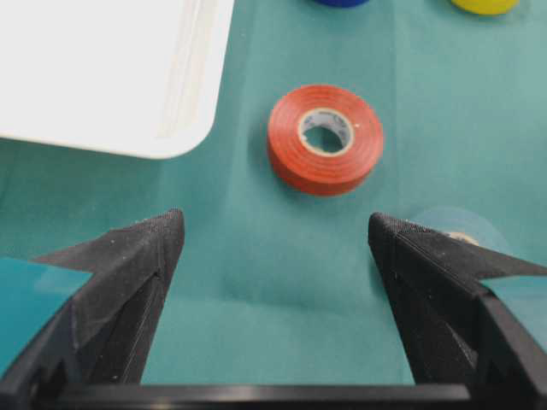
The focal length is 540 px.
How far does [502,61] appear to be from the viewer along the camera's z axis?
0.41 meters

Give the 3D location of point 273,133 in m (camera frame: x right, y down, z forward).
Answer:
(0.005, -0.042, 0.332)

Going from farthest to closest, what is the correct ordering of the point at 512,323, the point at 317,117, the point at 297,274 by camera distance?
the point at 317,117, the point at 297,274, the point at 512,323

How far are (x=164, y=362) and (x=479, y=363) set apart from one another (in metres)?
0.21

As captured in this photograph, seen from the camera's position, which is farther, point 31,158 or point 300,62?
point 300,62

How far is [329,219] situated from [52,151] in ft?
0.57

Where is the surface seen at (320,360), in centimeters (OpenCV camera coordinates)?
(3.0, 8.6, 29.3)

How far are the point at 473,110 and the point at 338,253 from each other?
0.15 metres

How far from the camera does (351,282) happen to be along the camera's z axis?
315 millimetres

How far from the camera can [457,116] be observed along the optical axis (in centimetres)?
37.8

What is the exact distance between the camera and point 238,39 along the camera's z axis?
1.262 feet

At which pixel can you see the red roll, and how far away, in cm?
(325, 139), 35.7 cm

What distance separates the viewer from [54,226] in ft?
1.01

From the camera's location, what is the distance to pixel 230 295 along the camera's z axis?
0.993 feet

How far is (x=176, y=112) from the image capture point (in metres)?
0.35

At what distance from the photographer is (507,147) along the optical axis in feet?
1.22

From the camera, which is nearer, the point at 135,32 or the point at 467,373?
the point at 467,373
